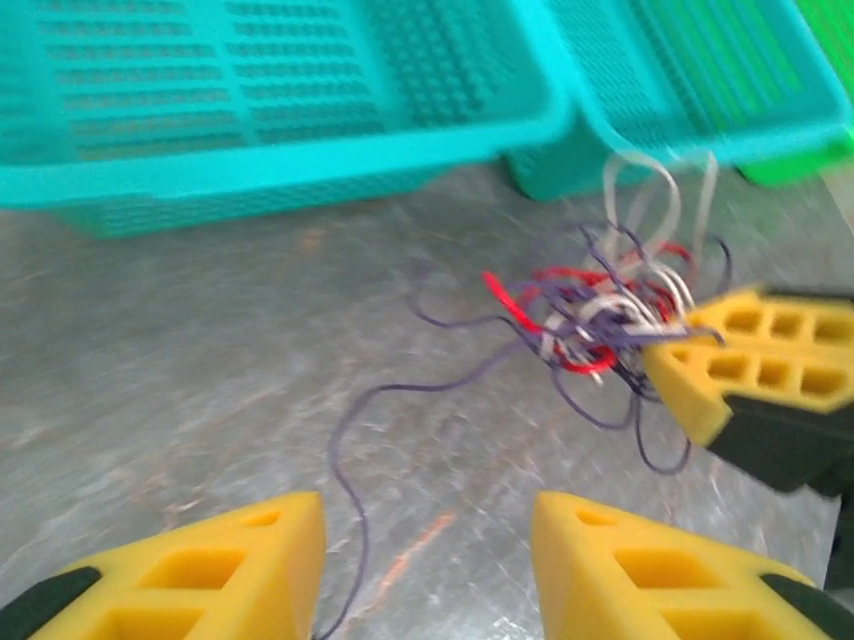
how far do I still have to push forward to be even with the teal basket at (158, 114)
=> 22.7 centimetres
do i go right to grab the teal basket at (158, 114)? Write 1 for yes and 0 for no.
=> 0
Which way in the onboard image, up or down, gets the tool pointing at the teal basket at (158, 114)?
=> up
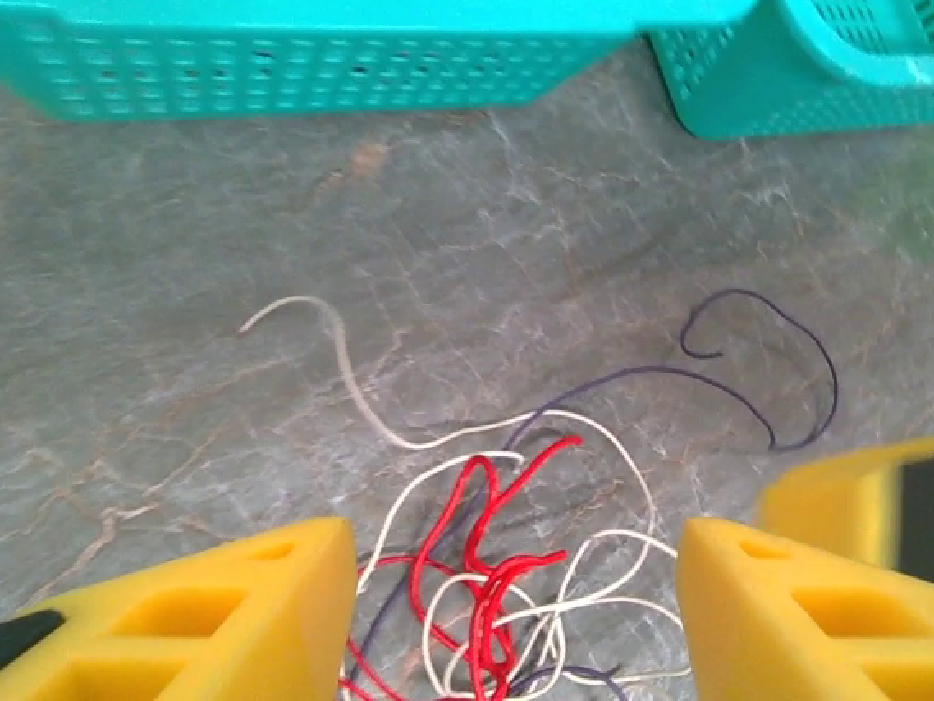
how far do I still have to push forward to be even with the teal basket at (893, 18)
=> 37.5 centimetres
do i go right to grab the teal basket at (893, 18)? Write 1 for yes and 0 for no.
=> 1
Which way in the onboard image, up or down, gets the tool pointing at the teal basket at (893, 18)?
=> up
